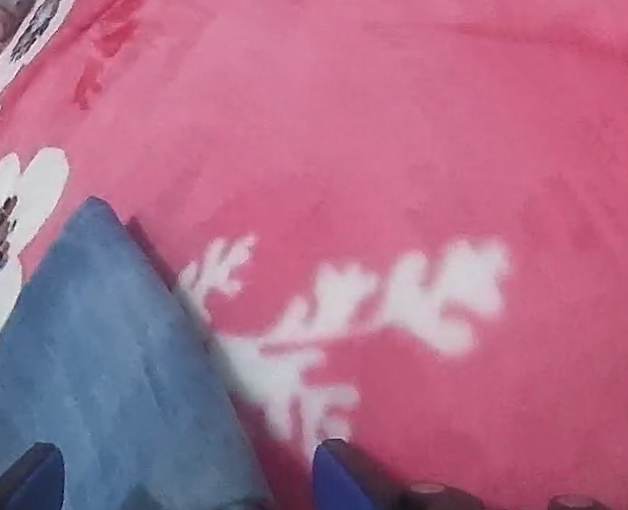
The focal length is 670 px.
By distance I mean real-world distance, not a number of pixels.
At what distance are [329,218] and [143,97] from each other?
0.19 m

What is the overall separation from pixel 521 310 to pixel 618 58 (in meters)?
0.06

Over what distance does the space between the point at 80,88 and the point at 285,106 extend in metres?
0.26

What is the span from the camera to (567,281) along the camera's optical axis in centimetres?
12.8

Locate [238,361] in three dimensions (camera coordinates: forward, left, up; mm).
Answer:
(186, 21, -30)

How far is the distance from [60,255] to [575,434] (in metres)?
0.20

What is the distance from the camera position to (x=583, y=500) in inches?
3.73

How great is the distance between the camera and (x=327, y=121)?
0.686ft

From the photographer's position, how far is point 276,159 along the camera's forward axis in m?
0.22

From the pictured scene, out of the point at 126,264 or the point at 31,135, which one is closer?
the point at 126,264

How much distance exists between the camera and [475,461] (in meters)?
0.12

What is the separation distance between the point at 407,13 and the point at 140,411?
14.6cm

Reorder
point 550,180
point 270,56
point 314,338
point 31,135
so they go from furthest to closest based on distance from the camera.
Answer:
point 31,135
point 270,56
point 314,338
point 550,180

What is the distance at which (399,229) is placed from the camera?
0.548ft

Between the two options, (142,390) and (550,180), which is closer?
(550,180)

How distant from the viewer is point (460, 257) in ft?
0.49

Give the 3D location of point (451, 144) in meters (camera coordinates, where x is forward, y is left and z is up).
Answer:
(0.168, -0.035, 0.028)

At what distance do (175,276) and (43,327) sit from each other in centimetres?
5.5

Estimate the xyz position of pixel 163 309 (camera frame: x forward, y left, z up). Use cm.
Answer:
(19.8, 4.5, -1.6)

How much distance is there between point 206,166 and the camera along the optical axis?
0.25m

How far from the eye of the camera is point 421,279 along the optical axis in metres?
0.15

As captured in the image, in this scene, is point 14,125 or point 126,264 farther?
point 14,125

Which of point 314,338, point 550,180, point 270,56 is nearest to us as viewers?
point 550,180
